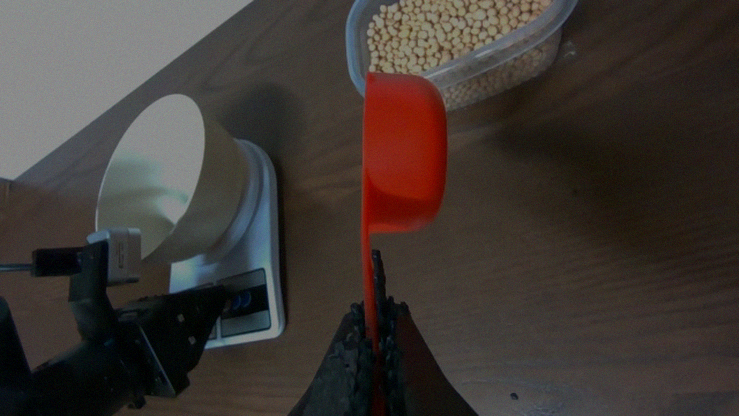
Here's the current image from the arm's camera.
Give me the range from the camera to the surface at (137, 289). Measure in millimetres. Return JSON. {"estimate_mm": 483}
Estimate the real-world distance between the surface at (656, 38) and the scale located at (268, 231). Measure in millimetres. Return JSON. {"estimate_mm": 336}
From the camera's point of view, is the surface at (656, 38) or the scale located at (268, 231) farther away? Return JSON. {"estimate": "scale located at (268, 231)"}
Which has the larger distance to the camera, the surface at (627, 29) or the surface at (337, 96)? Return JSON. {"estimate": "surface at (337, 96)"}
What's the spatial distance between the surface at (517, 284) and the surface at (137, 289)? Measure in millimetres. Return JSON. {"estimate_mm": 464}
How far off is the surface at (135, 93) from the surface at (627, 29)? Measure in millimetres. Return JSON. {"estimate_mm": 715}
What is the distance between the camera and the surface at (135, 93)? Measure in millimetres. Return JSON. {"estimate_mm": 656}
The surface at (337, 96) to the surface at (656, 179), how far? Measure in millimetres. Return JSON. {"estimate_mm": 281}
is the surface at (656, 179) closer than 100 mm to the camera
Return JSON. {"estimate": false}
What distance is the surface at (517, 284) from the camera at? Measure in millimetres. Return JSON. {"estimate_mm": 250}
